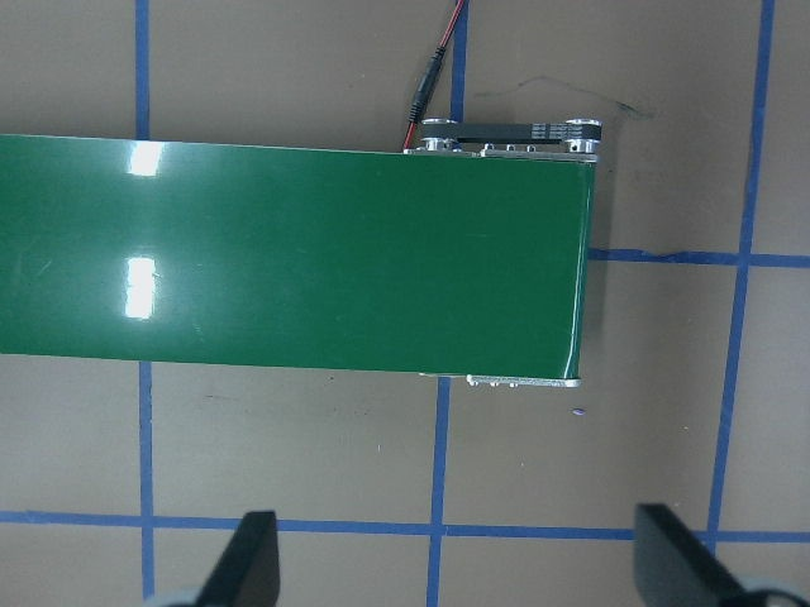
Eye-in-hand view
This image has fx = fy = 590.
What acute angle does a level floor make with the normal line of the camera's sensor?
82 deg.

